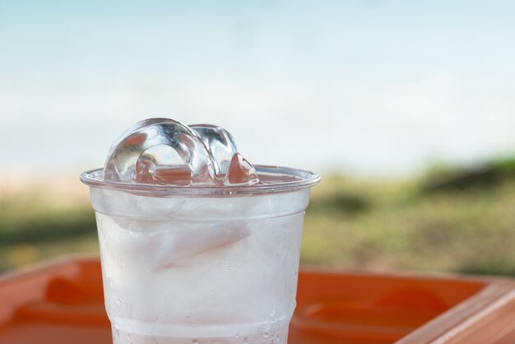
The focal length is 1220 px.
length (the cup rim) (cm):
9
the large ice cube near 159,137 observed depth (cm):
48
